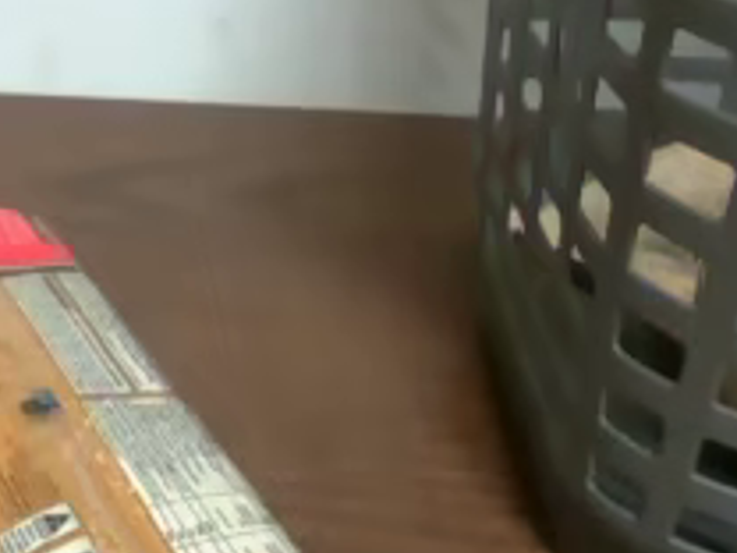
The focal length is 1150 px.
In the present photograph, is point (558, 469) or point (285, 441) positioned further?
point (285, 441)

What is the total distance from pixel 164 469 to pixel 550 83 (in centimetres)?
15.3

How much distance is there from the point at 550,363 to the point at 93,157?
280mm

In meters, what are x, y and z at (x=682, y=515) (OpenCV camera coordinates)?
(0.080, 0.062, 0.312)

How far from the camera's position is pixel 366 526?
35.4 cm

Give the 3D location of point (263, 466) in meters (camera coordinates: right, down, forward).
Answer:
(-0.035, 0.061, 0.371)

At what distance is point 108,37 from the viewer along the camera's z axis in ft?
1.942

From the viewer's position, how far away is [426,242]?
51.3 centimetres

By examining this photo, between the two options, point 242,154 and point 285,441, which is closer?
point 285,441

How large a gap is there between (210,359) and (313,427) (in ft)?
0.164

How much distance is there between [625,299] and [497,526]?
0.105 meters

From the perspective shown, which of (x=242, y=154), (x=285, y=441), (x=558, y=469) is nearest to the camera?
(x=558, y=469)

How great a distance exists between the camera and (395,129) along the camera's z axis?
2.005ft

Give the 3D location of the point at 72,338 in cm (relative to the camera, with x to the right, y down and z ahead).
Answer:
(-9.7, 2.0, 36.5)

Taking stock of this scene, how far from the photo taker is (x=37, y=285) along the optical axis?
38.7cm

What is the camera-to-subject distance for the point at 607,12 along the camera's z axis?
0.933 ft

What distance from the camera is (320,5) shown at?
59.9 centimetres

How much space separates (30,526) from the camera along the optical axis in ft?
0.956

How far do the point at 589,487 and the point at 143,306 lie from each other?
19.4 cm

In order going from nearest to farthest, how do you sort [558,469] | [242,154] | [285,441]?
1. [558,469]
2. [285,441]
3. [242,154]

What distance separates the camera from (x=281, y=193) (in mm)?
536

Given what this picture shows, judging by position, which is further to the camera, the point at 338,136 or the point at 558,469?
the point at 338,136

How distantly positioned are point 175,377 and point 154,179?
155mm
